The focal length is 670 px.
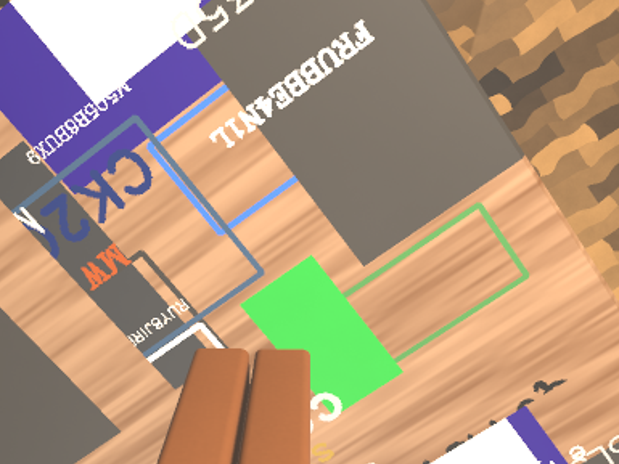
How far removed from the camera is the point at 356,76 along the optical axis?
9.34 inches

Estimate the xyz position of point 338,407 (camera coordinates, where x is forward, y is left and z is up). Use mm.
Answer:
(279, -12, -74)

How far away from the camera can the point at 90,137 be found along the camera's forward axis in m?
0.241

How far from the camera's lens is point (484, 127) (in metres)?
0.244

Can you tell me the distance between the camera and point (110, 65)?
0.234 meters

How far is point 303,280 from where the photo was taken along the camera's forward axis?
0.261 metres

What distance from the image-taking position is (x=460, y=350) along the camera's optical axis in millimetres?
272

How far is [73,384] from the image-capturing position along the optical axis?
27.2 cm

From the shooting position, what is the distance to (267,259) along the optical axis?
0.258m

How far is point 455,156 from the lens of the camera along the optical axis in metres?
0.247
